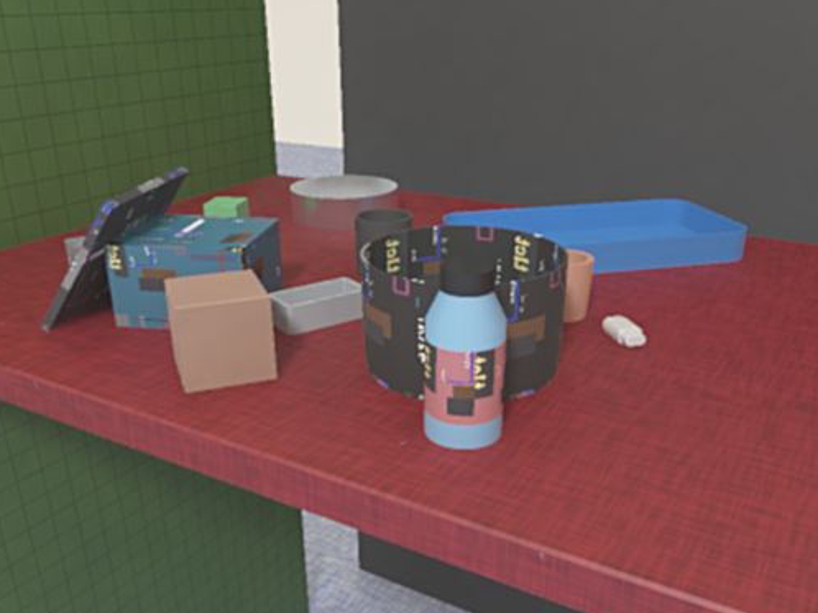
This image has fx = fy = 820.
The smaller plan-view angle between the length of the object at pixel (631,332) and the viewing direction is 14 degrees.
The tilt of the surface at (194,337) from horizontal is 90 degrees.
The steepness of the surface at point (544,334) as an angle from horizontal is 89 degrees.
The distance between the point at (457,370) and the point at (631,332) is 205 millimetres.
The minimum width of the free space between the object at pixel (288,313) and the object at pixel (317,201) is 235 millimetres.
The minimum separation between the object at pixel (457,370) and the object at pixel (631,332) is 149 millimetres.
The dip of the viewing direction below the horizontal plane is 20 degrees.
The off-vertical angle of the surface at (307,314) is 0 degrees.
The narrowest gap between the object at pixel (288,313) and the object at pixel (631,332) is 184 millimetres.
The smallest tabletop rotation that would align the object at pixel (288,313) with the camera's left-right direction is 35 degrees.
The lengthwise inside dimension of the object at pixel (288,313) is 66 millimetres.
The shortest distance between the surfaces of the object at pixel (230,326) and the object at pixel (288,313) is 31 millimetres.
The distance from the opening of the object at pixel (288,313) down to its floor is 19 millimetres.
